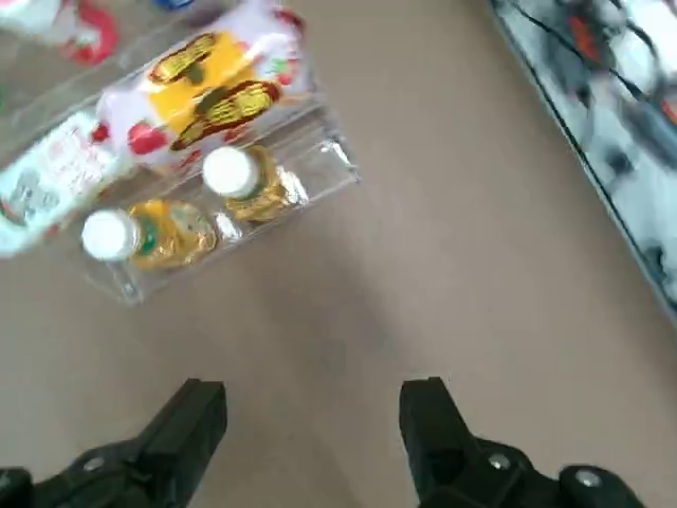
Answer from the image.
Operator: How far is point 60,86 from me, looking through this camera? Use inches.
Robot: roughly 13.4 inches
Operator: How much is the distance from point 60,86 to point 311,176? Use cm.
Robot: roughly 25.0 centimetres
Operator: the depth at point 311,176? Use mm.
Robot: roughly 481 millimetres
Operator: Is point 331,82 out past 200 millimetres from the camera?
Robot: yes
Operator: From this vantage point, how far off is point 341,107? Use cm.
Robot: roughly 47.6 centimetres
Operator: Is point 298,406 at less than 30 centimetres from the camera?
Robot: no
